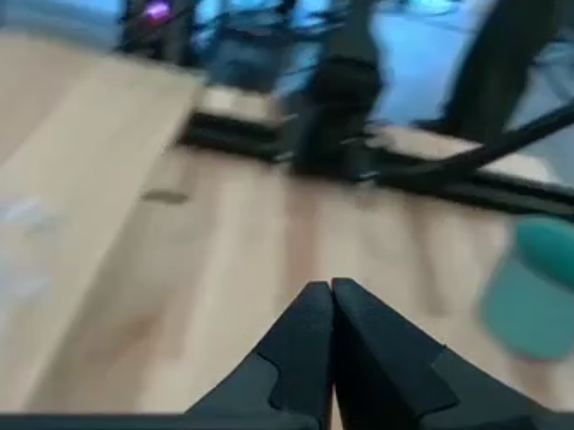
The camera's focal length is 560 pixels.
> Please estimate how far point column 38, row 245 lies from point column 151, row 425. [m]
0.289 m
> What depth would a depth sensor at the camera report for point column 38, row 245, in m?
0.295 m
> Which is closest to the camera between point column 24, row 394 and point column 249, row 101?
Point column 24, row 394
